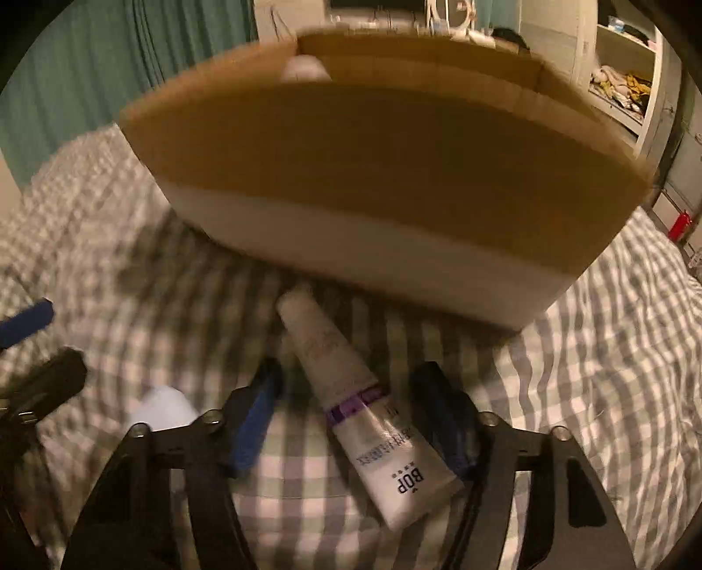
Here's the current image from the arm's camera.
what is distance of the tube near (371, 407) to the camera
9.7 centimetres
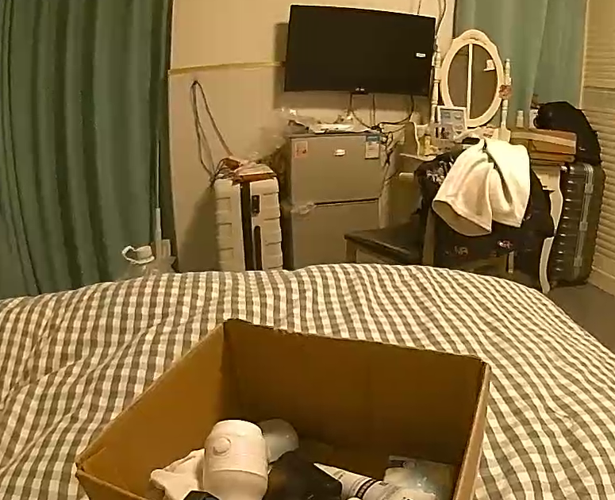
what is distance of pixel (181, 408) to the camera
35.2 centimetres
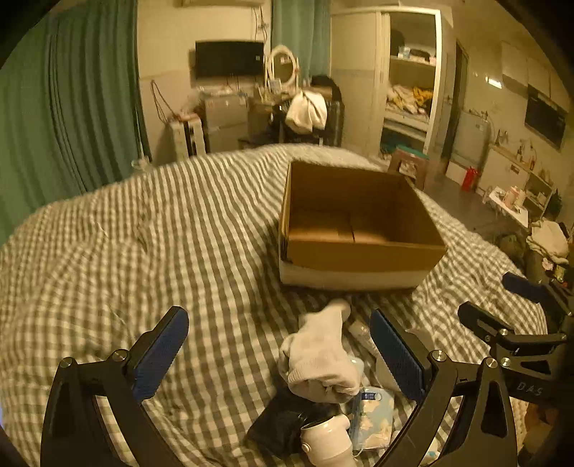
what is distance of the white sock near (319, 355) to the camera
18.2 centimetres
